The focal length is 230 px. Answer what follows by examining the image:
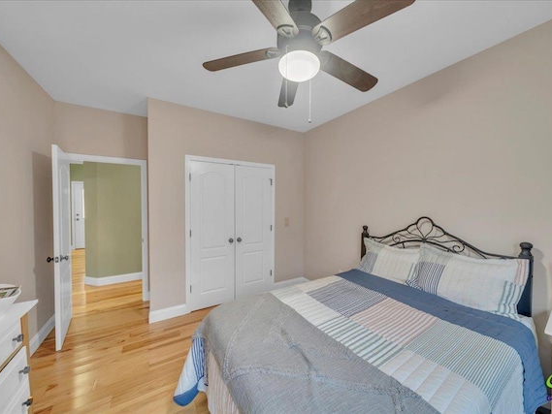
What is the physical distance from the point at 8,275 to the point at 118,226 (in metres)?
2.57

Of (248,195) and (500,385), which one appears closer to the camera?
(500,385)

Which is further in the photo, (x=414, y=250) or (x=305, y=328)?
(x=414, y=250)

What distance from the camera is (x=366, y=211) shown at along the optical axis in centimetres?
294

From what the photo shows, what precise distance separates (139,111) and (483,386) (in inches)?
164

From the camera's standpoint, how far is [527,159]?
1.65 metres

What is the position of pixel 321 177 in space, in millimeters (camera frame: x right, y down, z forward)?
(758, -475, 3688)

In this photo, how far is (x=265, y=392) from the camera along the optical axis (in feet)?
3.19

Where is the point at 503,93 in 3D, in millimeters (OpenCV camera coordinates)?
(1845, -920, 1759)

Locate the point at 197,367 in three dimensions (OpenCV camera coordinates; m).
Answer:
(-0.55, 1.14, 1.64)

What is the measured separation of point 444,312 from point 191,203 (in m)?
2.94

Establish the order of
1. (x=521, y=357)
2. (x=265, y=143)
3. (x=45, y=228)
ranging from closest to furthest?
(x=521, y=357)
(x=45, y=228)
(x=265, y=143)

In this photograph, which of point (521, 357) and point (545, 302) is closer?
point (521, 357)

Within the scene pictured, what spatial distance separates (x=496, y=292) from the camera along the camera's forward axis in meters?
1.57

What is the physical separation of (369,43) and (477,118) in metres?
1.15

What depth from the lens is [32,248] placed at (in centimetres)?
238

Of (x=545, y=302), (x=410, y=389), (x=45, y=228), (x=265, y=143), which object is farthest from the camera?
(x=265, y=143)

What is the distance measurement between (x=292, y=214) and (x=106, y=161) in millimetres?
2810

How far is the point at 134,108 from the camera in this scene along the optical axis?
311 cm

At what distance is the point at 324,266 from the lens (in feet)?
12.0

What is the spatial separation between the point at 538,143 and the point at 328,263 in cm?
265

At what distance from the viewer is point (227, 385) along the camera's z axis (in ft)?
3.74

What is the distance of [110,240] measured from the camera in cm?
436
